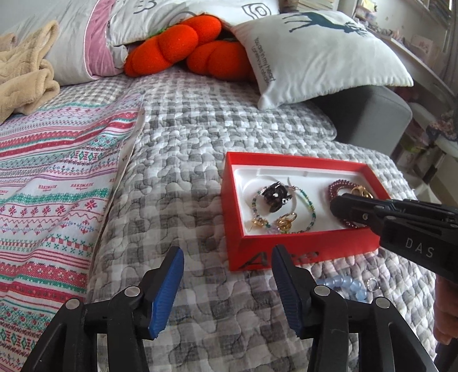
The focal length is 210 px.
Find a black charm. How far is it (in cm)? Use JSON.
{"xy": [275, 195], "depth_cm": 17.9}
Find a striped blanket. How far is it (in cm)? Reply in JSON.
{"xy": [61, 155], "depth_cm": 29.9}
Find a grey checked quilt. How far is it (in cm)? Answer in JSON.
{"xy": [228, 322], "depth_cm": 14.2}
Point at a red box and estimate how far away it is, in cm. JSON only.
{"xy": [248, 252], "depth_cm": 15.0}
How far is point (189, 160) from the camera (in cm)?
26.5
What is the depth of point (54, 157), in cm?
29.5
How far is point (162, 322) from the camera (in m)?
0.070
